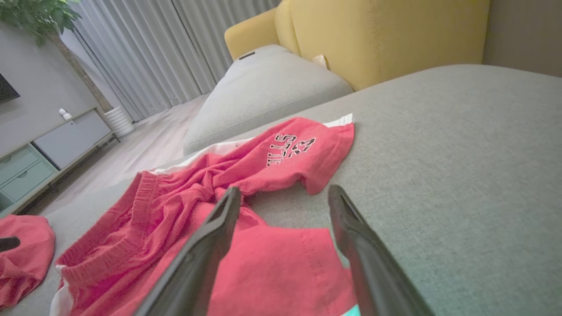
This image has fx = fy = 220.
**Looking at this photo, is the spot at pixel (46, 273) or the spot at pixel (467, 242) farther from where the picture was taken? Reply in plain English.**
It would be the spot at pixel (46, 273).

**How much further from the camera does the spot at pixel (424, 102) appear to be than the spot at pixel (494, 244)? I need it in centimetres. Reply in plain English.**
Just about 15.7 centimeters.

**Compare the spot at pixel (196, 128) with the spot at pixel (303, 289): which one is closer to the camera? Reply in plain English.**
Should be the spot at pixel (303, 289).

